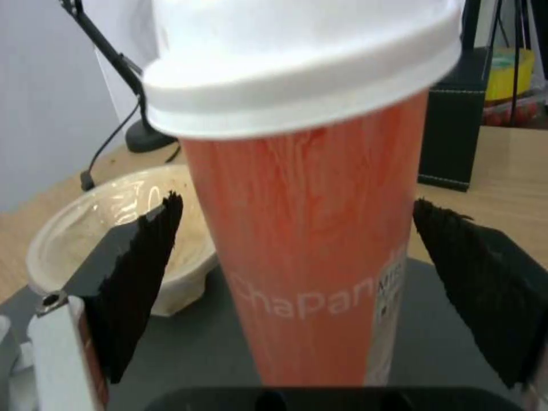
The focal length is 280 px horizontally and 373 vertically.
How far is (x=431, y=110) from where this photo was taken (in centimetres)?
30.6

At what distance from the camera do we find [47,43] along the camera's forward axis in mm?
832

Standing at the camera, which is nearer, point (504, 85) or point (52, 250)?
point (52, 250)

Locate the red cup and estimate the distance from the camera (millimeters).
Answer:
(307, 229), 68 millimeters

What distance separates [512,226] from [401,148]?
11.19 inches

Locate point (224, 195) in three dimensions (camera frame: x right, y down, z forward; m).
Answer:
(-0.013, -0.002, 0.073)

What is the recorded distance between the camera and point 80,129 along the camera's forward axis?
930 mm

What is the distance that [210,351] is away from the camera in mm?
233

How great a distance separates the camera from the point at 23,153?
32.22 inches

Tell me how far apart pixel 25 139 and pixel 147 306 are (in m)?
1.02

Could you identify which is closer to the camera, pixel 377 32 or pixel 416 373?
pixel 377 32

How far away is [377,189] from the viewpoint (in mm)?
66

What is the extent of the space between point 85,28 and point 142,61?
0.22 meters

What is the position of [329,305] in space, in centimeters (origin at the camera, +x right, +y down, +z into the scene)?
(1.6, 2.2, 8.0)

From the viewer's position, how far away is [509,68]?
55.4cm

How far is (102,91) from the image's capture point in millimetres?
973

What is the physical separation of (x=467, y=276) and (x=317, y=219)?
0.209ft

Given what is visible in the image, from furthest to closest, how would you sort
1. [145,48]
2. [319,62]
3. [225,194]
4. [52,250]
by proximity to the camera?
[145,48] → [52,250] → [225,194] → [319,62]
